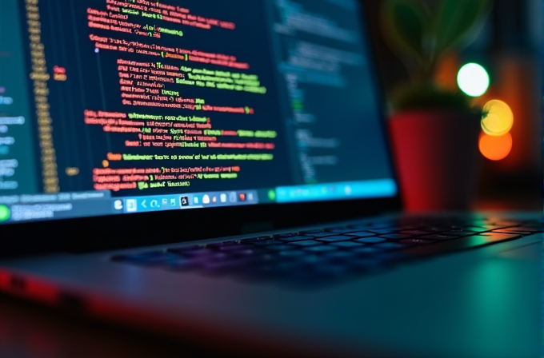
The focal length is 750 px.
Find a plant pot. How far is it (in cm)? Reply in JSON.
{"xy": [436, 158], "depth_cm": 77.1}
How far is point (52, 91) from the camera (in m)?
0.521
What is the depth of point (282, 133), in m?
0.634
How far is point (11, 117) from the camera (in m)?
0.505
